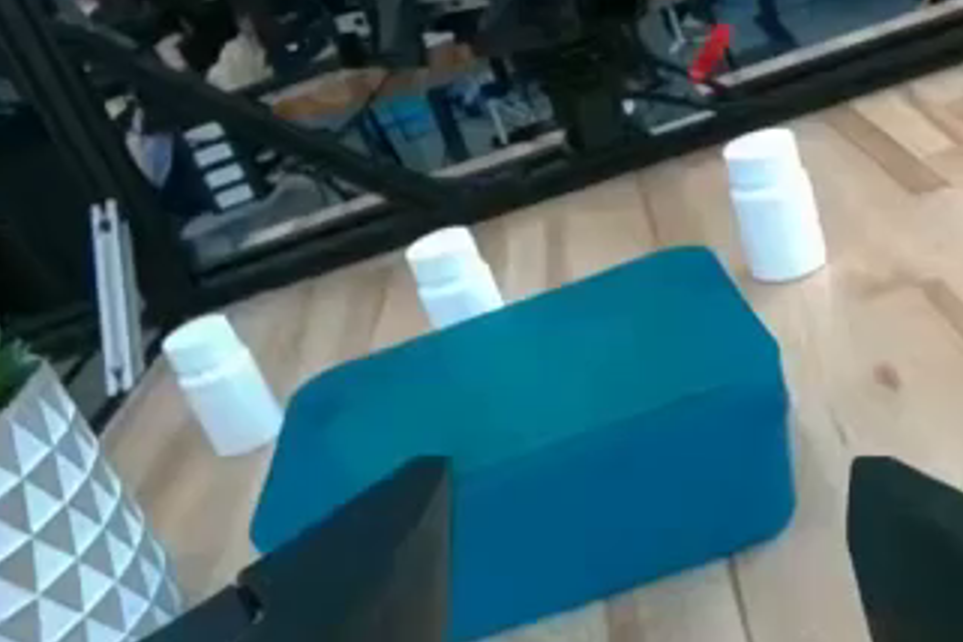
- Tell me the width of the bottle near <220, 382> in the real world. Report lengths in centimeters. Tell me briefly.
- Around 3.8 centimetres, I'd say.
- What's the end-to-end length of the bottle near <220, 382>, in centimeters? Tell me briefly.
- 7.7 centimetres, roughly.
